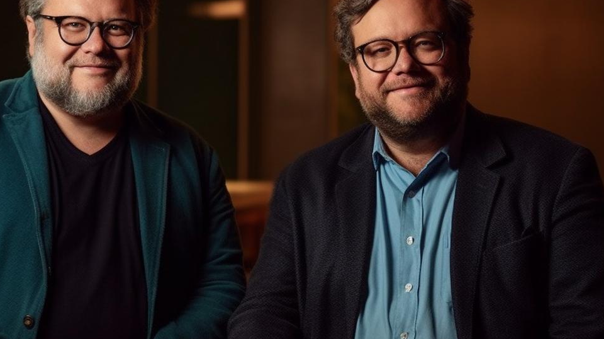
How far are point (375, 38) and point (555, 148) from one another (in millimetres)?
428

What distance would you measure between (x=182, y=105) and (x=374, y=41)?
17.8 ft

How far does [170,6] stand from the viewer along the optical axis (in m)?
7.09

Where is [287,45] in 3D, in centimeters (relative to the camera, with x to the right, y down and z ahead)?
(-12, -104, 765)

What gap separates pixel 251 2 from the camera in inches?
293

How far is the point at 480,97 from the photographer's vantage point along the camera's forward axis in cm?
630

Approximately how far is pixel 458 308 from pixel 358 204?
304 mm

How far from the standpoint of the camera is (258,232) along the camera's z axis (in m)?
5.56

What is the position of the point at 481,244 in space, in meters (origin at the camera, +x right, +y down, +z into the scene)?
(0.35, 0.15, 1.80)

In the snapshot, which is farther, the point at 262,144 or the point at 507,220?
the point at 262,144

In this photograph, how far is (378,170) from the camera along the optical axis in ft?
6.47

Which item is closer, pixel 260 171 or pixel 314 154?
pixel 314 154

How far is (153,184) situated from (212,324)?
0.33 metres

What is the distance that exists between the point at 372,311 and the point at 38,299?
2.20 ft

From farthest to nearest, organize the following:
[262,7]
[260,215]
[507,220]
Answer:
1. [262,7]
2. [260,215]
3. [507,220]

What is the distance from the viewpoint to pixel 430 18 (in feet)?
6.26

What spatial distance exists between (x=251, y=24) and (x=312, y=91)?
2.43 ft

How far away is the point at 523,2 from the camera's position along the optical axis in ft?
20.5

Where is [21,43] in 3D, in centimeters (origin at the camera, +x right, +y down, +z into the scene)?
(-210, -94, 671)

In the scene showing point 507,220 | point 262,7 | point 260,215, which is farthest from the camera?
point 262,7

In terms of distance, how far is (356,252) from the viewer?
6.10ft

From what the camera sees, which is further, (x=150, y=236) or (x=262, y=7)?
(x=262, y=7)

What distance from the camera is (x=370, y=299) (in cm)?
185
